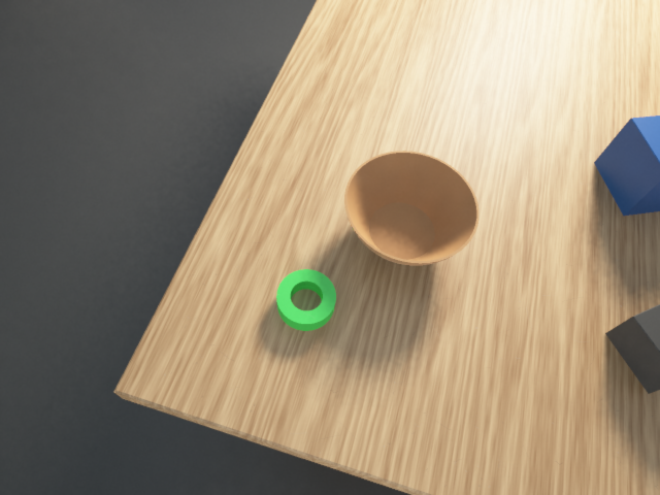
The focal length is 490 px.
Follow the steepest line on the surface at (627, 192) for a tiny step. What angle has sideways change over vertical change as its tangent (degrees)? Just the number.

0

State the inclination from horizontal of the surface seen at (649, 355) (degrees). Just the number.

90

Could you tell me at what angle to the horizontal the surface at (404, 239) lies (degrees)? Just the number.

0

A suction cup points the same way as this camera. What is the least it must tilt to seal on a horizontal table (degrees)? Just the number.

30

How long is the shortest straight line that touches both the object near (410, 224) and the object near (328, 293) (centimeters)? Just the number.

5.0

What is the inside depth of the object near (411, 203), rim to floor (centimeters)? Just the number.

5.2

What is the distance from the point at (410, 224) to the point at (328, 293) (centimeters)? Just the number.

13.3

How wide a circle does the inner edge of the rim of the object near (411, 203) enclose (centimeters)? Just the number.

13.4

